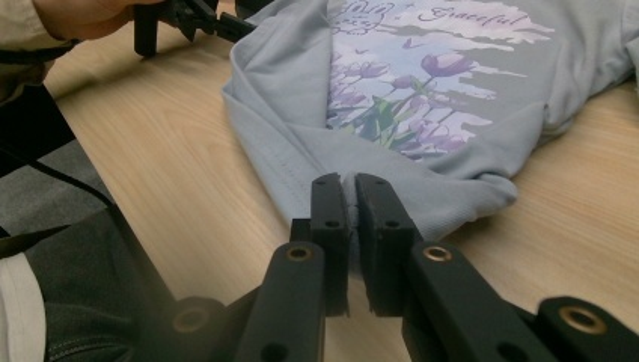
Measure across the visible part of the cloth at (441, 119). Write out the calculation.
Actual span ≈ 19.1 cm
Edges: (231, 119), (570, 119)
Span in pixels = 570 − 231 = 339 px
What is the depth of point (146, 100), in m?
0.303
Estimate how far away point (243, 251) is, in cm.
16.2
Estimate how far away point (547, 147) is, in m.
0.164
